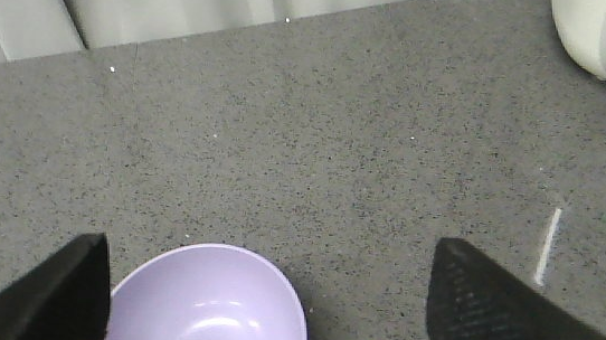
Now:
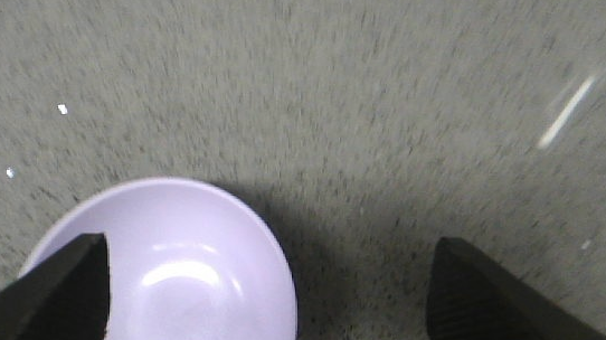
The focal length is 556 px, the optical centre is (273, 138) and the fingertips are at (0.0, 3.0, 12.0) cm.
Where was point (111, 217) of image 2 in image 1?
[159, 278]
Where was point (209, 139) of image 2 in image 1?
[235, 234]
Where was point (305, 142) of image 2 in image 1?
[311, 233]
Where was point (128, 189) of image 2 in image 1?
[172, 253]
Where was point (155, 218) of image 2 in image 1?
[195, 279]
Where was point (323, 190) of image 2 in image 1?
[327, 268]
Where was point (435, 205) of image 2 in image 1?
[416, 275]
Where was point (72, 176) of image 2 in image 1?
[126, 267]
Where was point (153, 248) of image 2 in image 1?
[193, 305]
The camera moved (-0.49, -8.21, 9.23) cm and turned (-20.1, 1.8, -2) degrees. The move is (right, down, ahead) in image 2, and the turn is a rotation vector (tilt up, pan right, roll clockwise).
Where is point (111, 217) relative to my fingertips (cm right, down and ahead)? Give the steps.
Match in image 1: (159, 278)
Lens distortion: small
Corrected for the turn = (159, 278) rotated by (20.1, -1.8, 2) degrees = (142, 76)
Shift in y = 76 - 217 = -141 px
Pixels from centre = 76 - 138 = -62 px
Depth = (focal length * move down - pixels from centre * move ahead) / shift = (556 * (-8.21) - (-62) * 9.23) / (-141) = (-4564.76 - (-572.26)) / (-141) = -3992.5 / (-141) = 28.3 cm
Right of the camera = (x - centre x) * depth / focal length = (111 - 273) * 28.3 / 556 = -8.2 cm
Down from the camera = (y - centre y) * depth / focal length = (217 - 138) * 28.3 / 556 = 4.0 cm
Offset = (right, down, depth) - fingertips = (-8.2, 4.0, 28.3) - (0.0, 3.0, 12.0) = (-8.2, 1.0, 16.3) cm
Would closing now pinch that exact spot? no
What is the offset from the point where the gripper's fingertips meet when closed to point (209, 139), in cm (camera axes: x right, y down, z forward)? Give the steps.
Match in image 1: (235, 234)
Lens distortion: small
Corrected for the turn = (235, 234) rotated by (20.1, -1.8, 2) degrees = (217, 35)
Shift in y = 35 - 139 = -104 px
Pixels from centre = 35 - 138 = -103 px
Depth = (focal length * move down - pixels from centre * move ahead) / shift = (556 * (-8.21) - (-103) * 9.23) / (-104) = (-4564.76 - (-950.69)) / (-104) = -3614.07 / (-104) = 34.8 cm
Right of the camera = (x - centre x) * depth / focal length = (209 - 273) * 34.8 / 556 = -4.0 cm
Down from the camera = (y - centre y) * depth / focal length = (139 - 138) * 34.8 / 556 = 0.1 cm
Offset = (right, down, depth) - fingertips = (-4.0, 0.1, 34.8) - (0.0, 3.0, 12.0) = (-4.0, -2.9, 22.8) cm
Would closing now pinch that exact spot? no
